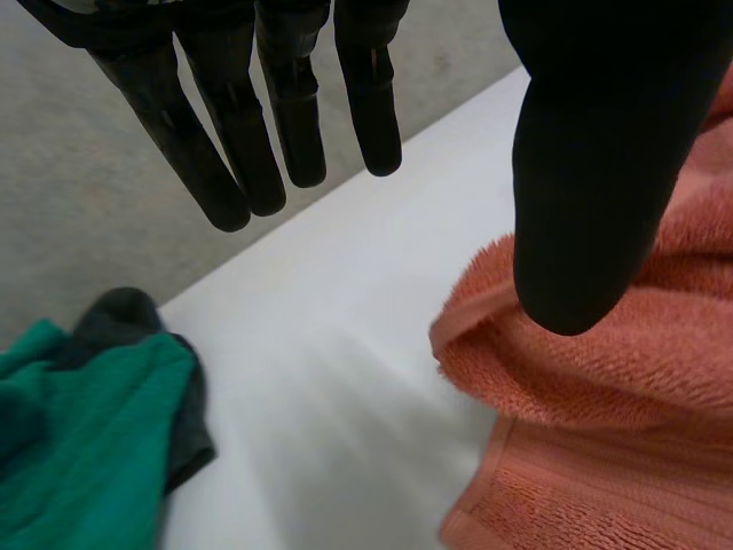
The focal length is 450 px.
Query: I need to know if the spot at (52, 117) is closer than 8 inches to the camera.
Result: nope
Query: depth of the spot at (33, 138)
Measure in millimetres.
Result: I'd estimate 358 millimetres.
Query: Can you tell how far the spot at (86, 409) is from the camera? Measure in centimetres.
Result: It's about 30.7 centimetres away.
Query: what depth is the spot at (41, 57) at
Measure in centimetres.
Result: Maybe 33.5 centimetres.
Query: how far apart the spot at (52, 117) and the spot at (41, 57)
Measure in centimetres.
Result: Close to 4.3 centimetres.
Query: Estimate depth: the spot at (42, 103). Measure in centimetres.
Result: Around 35.0 centimetres.
